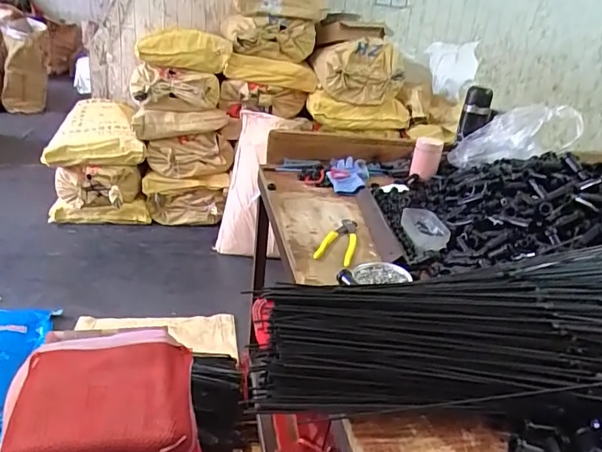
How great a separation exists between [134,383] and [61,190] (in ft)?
5.499

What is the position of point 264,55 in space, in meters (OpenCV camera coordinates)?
(-0.164, -0.760, 2.210)

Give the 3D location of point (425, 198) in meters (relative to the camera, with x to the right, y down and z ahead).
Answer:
(0.267, -0.058, 1.067)

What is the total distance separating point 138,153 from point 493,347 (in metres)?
2.037

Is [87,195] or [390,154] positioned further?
[87,195]

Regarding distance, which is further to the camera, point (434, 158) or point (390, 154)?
point (390, 154)

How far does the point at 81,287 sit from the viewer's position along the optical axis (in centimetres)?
192.9

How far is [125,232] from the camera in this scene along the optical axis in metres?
2.301

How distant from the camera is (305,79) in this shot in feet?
7.437

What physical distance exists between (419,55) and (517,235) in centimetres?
186.8

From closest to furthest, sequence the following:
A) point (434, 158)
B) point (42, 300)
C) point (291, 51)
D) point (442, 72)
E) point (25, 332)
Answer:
point (434, 158), point (25, 332), point (42, 300), point (442, 72), point (291, 51)

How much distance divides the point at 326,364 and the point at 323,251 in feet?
1.150

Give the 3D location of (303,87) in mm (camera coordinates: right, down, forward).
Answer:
(14, -638, 2281)

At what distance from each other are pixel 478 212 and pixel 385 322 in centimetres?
45.7

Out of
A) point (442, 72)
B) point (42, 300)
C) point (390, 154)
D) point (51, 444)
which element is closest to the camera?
point (51, 444)

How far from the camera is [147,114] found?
224.8 centimetres

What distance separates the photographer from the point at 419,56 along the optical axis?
2.462m

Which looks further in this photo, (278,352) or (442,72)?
(442,72)

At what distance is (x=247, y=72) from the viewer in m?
2.215

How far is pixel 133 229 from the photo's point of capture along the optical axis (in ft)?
7.646

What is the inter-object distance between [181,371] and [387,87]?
1.585 metres

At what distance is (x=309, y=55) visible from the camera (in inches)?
93.29

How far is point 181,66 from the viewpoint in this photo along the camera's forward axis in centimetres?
215.0
